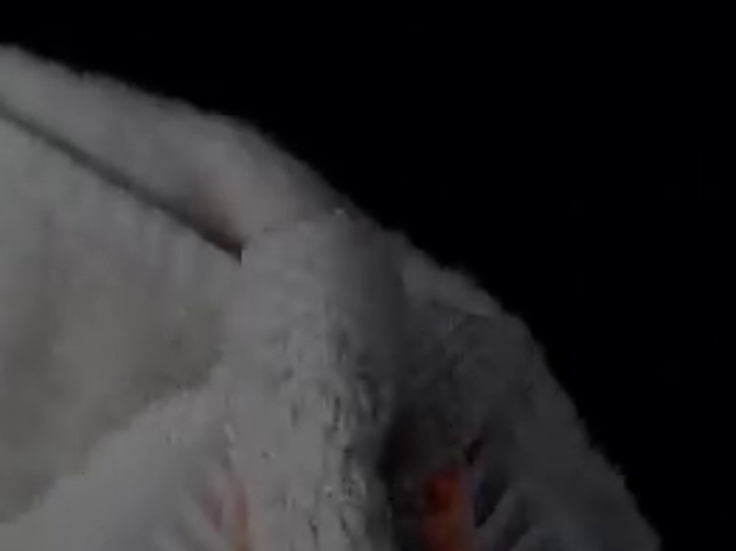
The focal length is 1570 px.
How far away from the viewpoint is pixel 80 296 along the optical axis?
23.7 cm

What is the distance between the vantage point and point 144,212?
9.23 inches

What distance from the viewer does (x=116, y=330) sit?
0.235 metres

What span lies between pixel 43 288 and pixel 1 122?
2.9 centimetres

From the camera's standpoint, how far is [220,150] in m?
0.235

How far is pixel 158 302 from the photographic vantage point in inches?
9.15

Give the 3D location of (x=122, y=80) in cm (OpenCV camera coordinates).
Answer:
(-4.0, -3.2, 25.2)

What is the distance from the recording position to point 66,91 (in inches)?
9.72

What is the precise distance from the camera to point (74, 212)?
23.9 centimetres

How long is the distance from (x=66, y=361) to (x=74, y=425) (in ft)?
0.033

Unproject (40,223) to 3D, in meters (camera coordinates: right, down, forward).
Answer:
(-0.051, -0.008, 0.240)

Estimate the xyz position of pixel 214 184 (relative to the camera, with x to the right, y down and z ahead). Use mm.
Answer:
(-23, -14, 234)

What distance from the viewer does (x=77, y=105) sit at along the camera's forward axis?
0.804 ft

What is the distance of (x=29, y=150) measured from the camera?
0.243 metres
